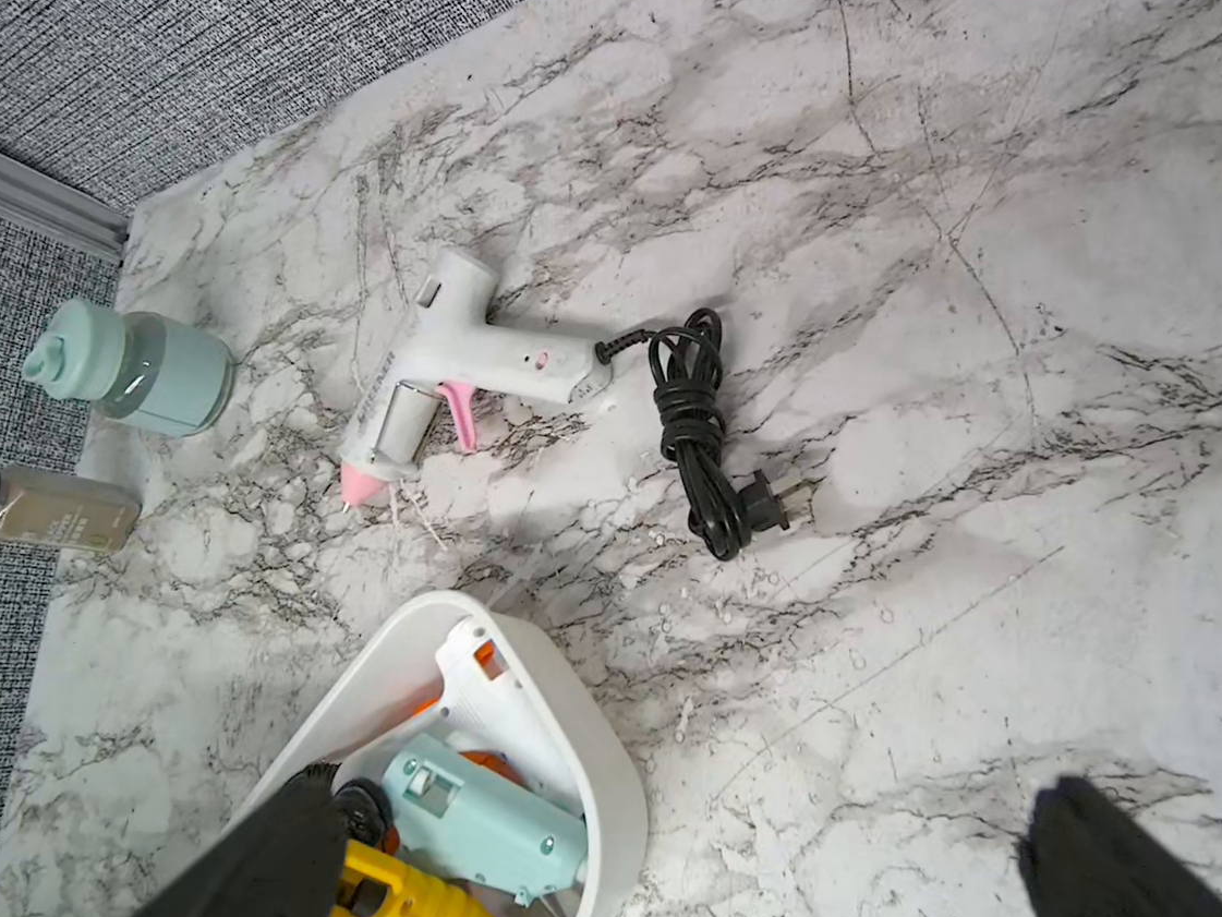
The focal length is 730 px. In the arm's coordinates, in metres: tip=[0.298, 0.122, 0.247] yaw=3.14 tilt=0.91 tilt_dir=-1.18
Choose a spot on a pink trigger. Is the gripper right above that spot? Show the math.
Pink trigger: pixel (459, 394)
Where the gripper would land: (945, 748)
Error right in the picture ≈ -0.249 m
Error up in the picture ≈ 0.175 m
Picture right, in the arm's axes = (cos(yaw), sin(yaw)) = (cos(3.14), sin(3.14)) = (-1.000, 0.002)
Picture up, in the arm's axes = (-sin(yaw), cos(yaw)) = (-0.002, -1.000)
Move = error right × picture right + error up × picture up = -0.249 × (-1.000, 0.002) + 0.175 × (-0.002, -1.000) = (0.249, -0.175) m
Goal = tip + move = (0.298, 0.122) + (0.249, -0.175) = (0.547, -0.053) m
Length of the move = √(0.249² + (-0.175)²) = 0.304 m
Lined up (within 0.02 m)? 0.304 ≥ 0.02, so no
